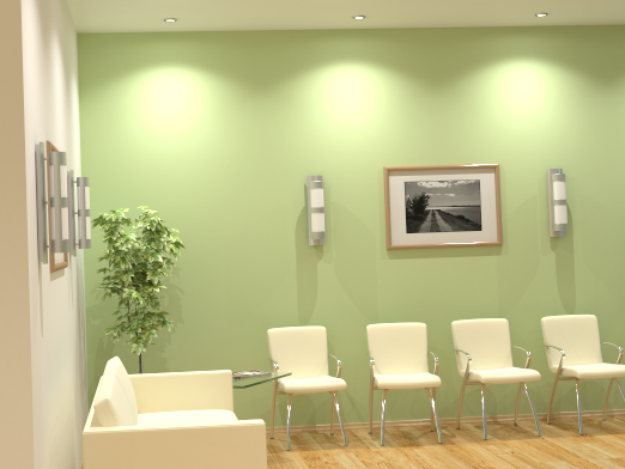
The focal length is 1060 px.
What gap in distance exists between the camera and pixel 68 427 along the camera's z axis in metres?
6.49

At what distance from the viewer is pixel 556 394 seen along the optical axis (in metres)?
9.19

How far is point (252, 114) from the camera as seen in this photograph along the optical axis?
880 cm

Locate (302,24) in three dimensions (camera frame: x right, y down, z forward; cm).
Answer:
(-8, -172, 865)

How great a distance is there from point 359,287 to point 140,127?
2.26 meters

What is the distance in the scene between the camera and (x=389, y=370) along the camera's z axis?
8.68m

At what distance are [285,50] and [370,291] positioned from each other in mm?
2135

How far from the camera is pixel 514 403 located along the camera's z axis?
30.0 ft

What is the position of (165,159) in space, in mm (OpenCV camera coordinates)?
(-1210, -617, 8683)

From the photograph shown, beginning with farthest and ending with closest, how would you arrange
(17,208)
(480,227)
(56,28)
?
(480,227) > (56,28) > (17,208)

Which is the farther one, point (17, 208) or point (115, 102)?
point (115, 102)

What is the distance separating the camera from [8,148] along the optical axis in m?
4.52

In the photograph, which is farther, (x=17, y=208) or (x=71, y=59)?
(x=71, y=59)

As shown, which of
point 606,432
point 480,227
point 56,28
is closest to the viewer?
point 56,28

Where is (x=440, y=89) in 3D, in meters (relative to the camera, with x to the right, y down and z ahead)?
(1.08, -1.23, 9.05)

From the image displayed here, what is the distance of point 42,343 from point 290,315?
3974mm

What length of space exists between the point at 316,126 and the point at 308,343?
71.3 inches

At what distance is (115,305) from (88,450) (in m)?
3.70

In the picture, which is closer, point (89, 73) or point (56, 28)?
point (56, 28)

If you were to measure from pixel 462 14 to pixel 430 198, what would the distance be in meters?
1.54

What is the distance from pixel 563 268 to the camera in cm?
921

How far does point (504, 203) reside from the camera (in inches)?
360

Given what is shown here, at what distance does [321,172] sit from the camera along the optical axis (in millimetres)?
8883
